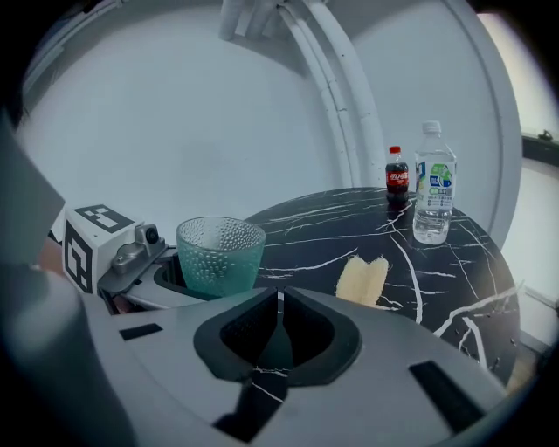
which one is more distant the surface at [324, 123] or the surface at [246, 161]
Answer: surface at [324, 123]
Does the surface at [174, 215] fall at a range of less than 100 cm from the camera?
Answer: yes
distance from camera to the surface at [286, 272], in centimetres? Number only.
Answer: 23.0
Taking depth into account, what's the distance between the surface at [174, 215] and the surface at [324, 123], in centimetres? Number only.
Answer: 117.8
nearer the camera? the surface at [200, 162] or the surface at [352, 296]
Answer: surface at [352, 296]
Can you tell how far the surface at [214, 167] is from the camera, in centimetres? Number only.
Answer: 63.5
